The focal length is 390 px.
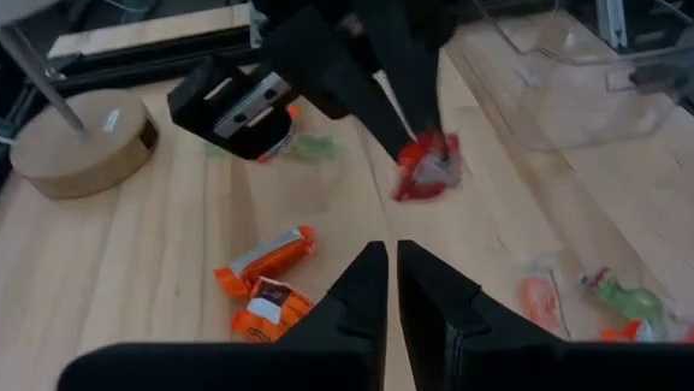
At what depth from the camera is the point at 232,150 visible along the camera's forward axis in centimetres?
20.8

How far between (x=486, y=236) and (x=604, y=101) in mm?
161

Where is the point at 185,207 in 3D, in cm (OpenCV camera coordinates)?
(-15.6, 1.1, 37.6)

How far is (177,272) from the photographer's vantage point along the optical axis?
33.2 centimetres

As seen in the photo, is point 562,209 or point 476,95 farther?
point 476,95

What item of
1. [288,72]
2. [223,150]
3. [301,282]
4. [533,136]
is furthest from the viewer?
[223,150]

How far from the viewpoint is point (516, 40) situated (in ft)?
1.655

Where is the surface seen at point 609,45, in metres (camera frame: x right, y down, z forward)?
(0.330, -0.189, 0.480)

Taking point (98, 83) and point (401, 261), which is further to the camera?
point (98, 83)

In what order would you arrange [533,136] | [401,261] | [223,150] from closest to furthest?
[401,261] → [533,136] → [223,150]

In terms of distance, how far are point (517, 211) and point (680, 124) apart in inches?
8.34

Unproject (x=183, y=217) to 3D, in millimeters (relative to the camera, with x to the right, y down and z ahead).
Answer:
(-155, 20, 369)

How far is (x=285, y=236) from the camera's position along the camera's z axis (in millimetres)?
332

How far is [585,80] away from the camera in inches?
12.32

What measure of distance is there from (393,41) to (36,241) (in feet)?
1.304

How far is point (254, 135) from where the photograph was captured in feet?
0.704

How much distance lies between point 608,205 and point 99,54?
0.641 m

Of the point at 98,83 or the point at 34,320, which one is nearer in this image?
the point at 34,320

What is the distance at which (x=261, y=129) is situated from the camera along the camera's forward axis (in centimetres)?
21.4

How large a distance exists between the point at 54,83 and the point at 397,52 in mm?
545

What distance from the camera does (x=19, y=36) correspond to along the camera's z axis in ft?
1.113

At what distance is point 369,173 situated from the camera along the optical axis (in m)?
0.381

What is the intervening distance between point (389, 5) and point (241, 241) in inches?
10.15
